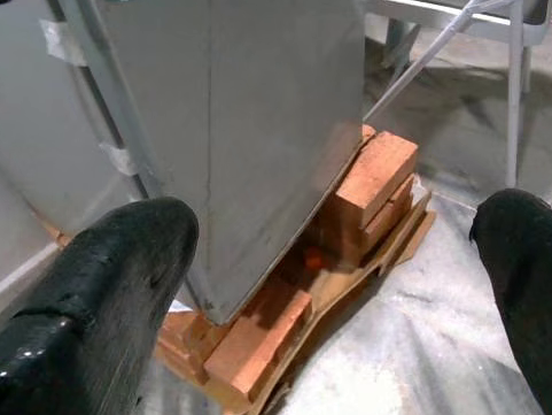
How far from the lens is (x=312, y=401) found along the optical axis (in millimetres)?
789

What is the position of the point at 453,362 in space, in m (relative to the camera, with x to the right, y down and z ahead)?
(0.312, 0.271, 0.805)

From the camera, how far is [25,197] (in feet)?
2.627

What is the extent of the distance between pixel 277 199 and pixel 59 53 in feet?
1.163

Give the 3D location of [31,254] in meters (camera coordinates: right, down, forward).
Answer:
(-0.476, 0.091, 0.934)

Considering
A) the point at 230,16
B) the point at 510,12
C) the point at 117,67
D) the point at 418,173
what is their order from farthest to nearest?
the point at 418,173 → the point at 510,12 → the point at 230,16 → the point at 117,67

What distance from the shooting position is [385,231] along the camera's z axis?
0.915 meters

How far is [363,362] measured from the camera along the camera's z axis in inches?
32.31

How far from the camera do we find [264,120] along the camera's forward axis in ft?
1.792

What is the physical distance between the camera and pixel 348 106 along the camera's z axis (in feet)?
2.512

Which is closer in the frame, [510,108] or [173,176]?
[173,176]

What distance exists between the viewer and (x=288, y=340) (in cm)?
80.7

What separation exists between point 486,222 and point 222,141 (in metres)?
0.414

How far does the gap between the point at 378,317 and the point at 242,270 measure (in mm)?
348

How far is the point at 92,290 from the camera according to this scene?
0.064 meters

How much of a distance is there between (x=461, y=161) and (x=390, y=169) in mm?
337

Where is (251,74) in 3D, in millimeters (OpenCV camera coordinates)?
(-26, -143, 493)

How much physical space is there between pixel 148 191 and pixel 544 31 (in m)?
0.771

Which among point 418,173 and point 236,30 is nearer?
point 236,30

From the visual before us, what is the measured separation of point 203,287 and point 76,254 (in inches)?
20.91

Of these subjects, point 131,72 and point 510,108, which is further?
point 510,108

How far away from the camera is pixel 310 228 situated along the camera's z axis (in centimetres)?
93.7

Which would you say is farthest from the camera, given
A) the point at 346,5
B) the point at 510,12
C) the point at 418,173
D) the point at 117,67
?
the point at 418,173
